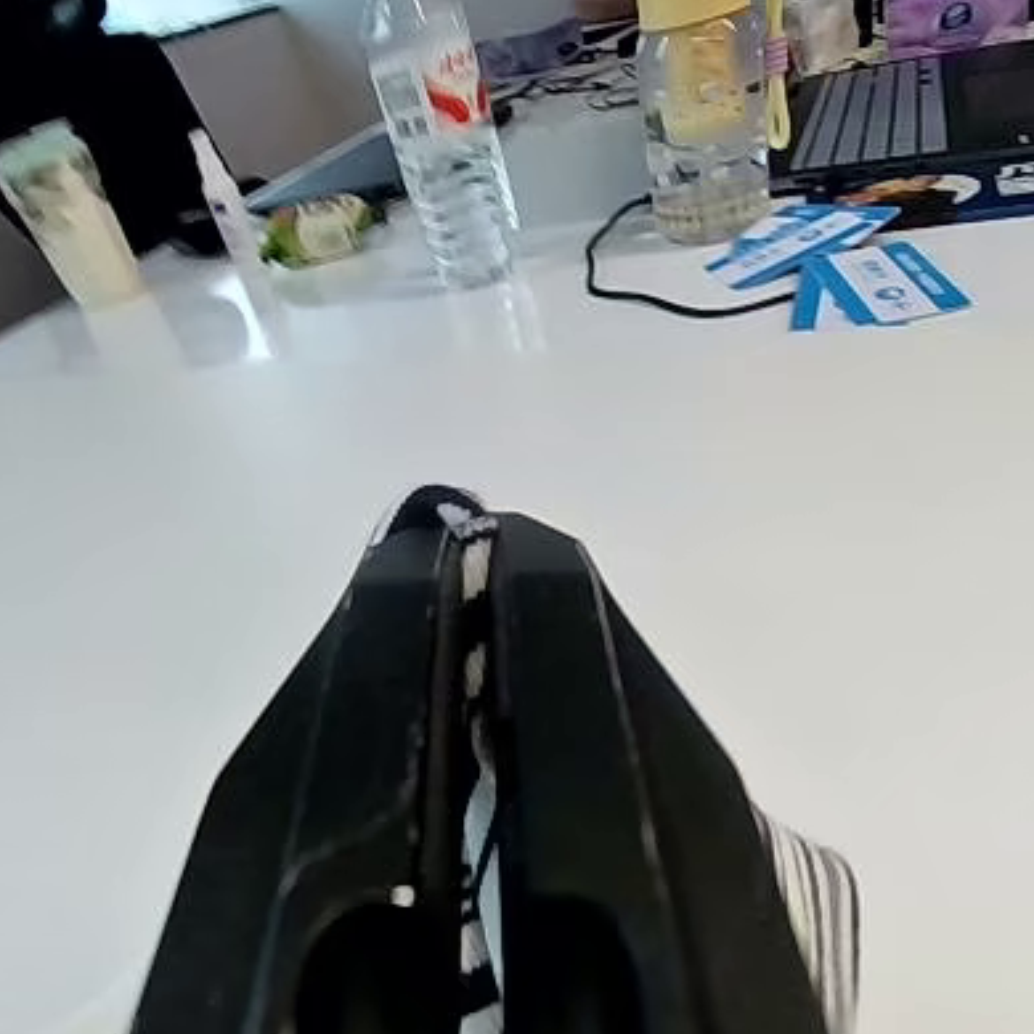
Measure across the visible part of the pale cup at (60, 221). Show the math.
Real span ≈ 8.2 cm
Opposite edges: (32, 236), (108, 198)
Span in the image = √((108 - 32)² + (236 - 198)²) = 85 px
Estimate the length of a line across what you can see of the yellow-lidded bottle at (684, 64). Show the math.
Real span ≈ 8.1 cm
Opposite edges: (638, 63), (765, 66)
Span in the image = √((765 - 638)² + (66 - 63)²) = 127 px
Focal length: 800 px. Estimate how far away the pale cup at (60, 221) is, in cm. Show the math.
Distance = focal length × real span / span in the image = 800 × 8.2 / 85 = 77.2 cm
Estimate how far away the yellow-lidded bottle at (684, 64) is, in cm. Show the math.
Distance = focal length × real span / span in the image = 800 × 8.1 / 127 = 51.0 cm
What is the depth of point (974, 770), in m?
0.204
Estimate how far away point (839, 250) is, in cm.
49.7
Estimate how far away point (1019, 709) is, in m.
0.216
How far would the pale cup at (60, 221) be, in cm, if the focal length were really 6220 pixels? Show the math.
Distance = focal length × real span / span in the image = 6220 × 8.2 / 85 = 600.0 cm
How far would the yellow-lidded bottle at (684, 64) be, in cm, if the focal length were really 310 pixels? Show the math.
Distance = focal length × real span / span in the image = 310 × 8.1 / 127 = 19.8 cm
